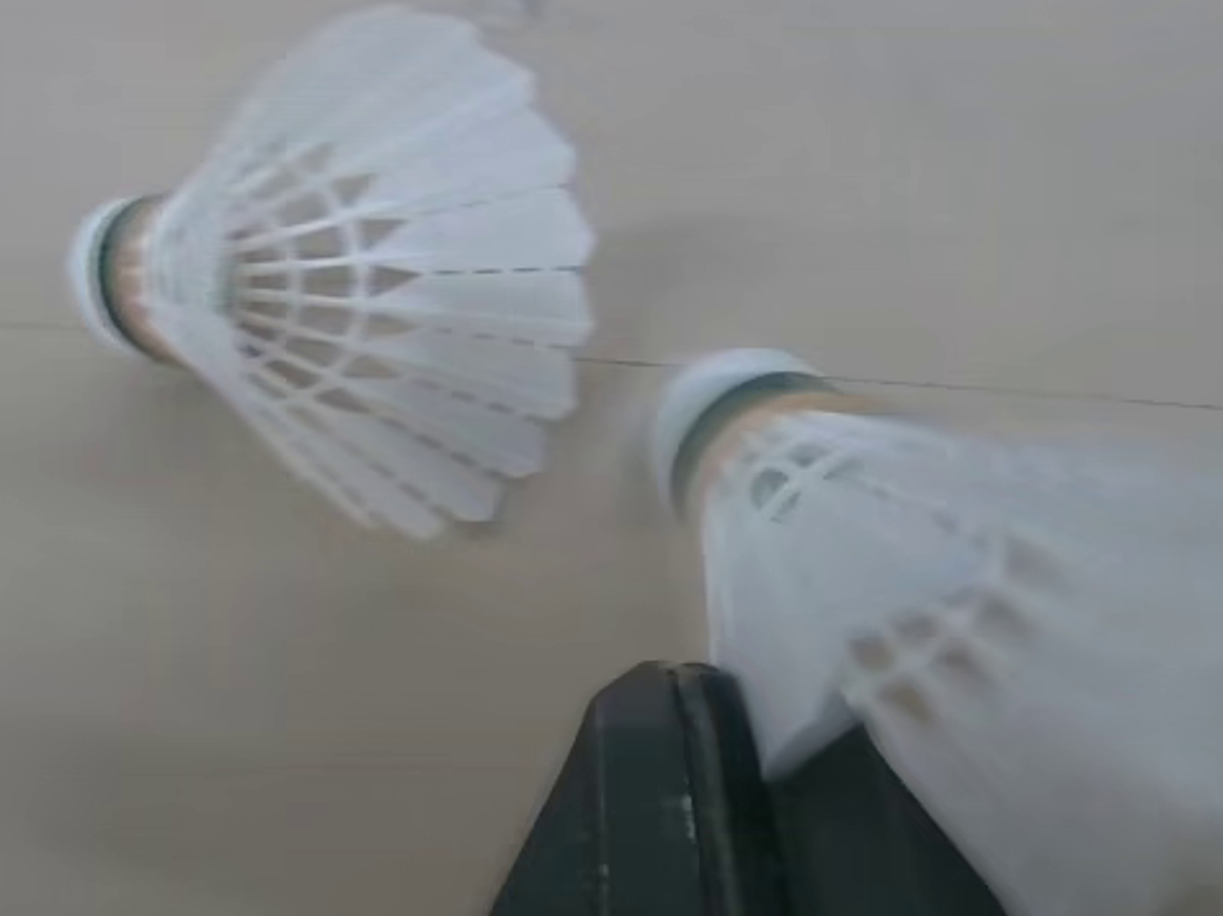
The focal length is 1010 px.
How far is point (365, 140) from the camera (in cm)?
14.8
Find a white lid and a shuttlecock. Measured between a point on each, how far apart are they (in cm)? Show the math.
White lid: pixel (715, 375), depth ≈ 13.3 cm
Shuttlecock: pixel (362, 267), depth ≈ 14.6 cm
Difference in the image plane ≈ 5.4 cm
Depth difference = 14.6 - 13.3 = 1.3 cm
Straight-line distance = √(difference in the image plane² + depth difference²) = √(5.4² + 1.3²) = 5.6 cm
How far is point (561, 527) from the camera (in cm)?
13.0
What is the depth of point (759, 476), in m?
0.115
